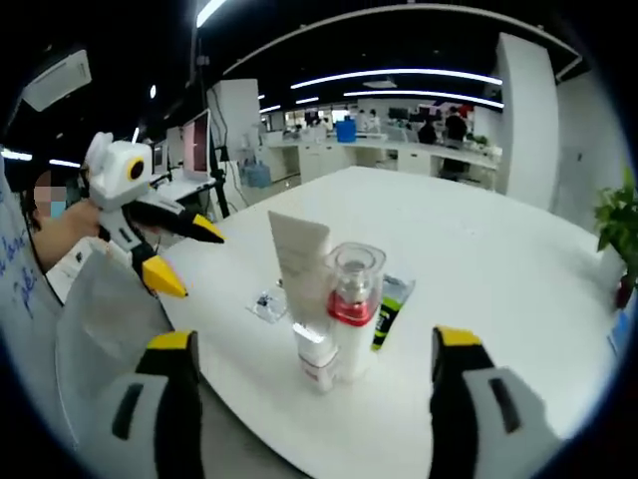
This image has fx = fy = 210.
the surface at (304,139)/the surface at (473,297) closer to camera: the surface at (473,297)
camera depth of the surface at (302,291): 17.1 centimeters
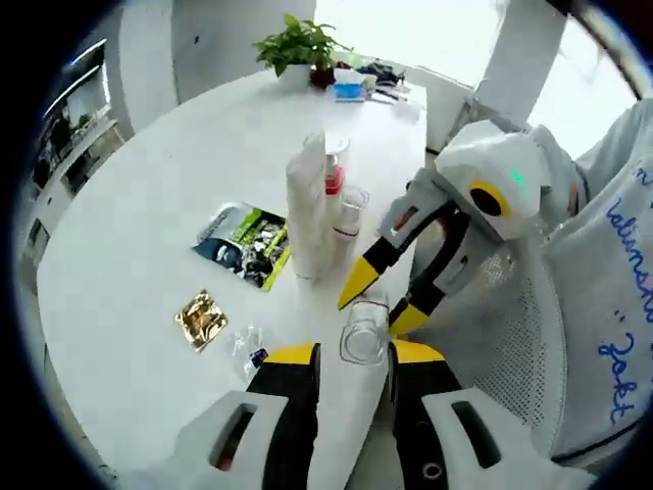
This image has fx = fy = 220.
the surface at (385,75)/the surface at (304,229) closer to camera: the surface at (304,229)
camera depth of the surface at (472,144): 8.9 centimeters
